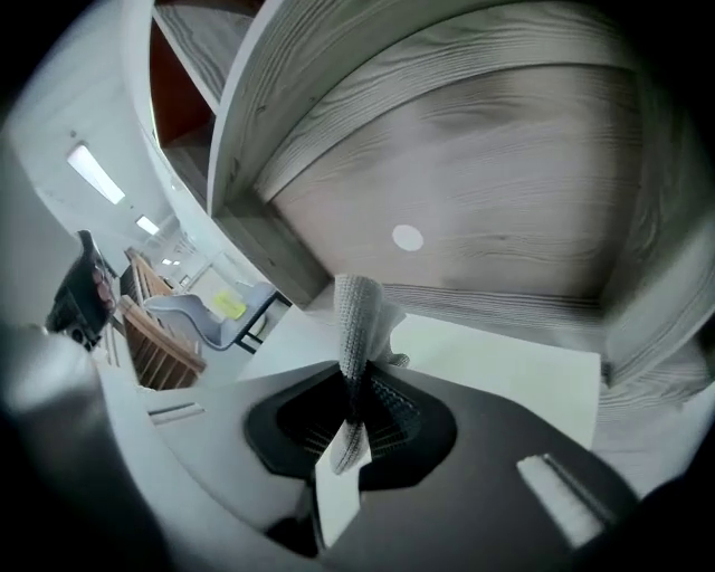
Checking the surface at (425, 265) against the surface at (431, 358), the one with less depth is the surface at (431, 358).
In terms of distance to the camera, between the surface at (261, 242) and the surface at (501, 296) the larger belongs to the surface at (261, 242).
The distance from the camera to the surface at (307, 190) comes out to 28.1 cm.
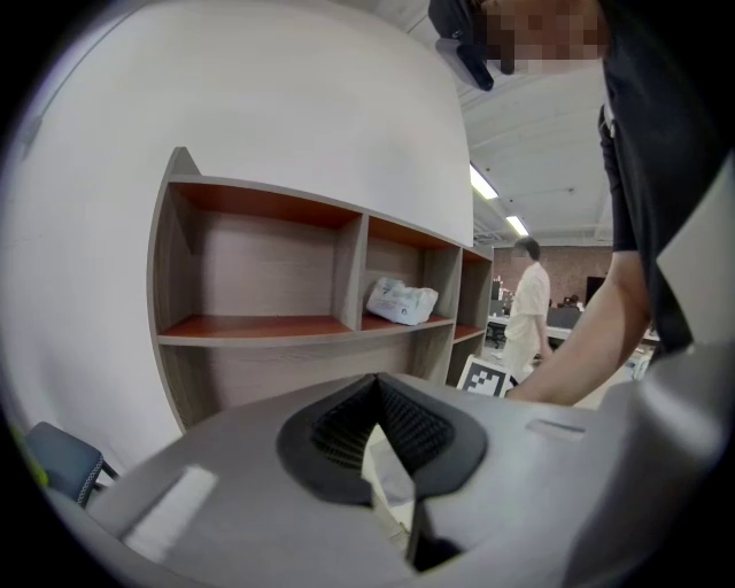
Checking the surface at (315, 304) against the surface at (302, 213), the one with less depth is the surface at (302, 213).
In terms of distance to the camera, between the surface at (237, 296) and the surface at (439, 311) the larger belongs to the surface at (439, 311).
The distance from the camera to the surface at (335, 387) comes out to 8.9 cm.
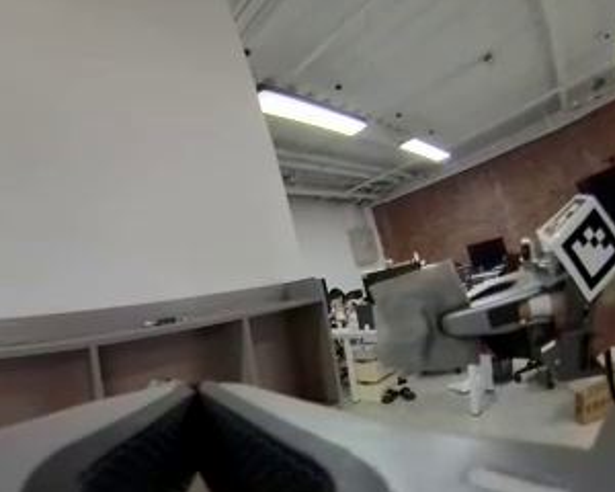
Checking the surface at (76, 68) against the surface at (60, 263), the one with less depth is the surface at (60, 263).
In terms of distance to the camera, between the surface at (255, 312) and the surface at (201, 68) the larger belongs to the surface at (201, 68).
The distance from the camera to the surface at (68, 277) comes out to 47.2 cm.
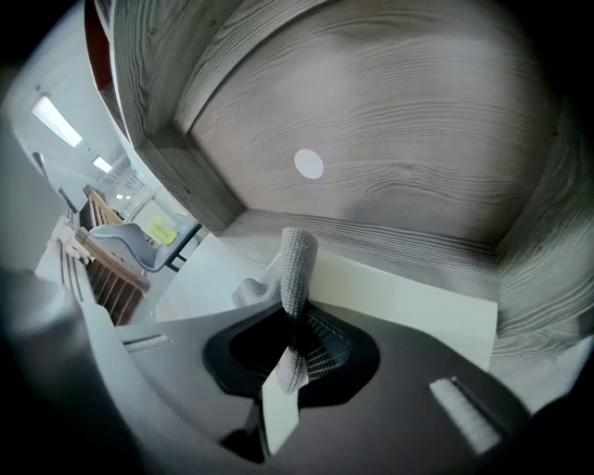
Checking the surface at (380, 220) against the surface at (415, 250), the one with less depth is the surface at (415, 250).
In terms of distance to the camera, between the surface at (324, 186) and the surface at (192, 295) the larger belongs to the surface at (192, 295).
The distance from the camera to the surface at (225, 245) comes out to 35.6 cm.
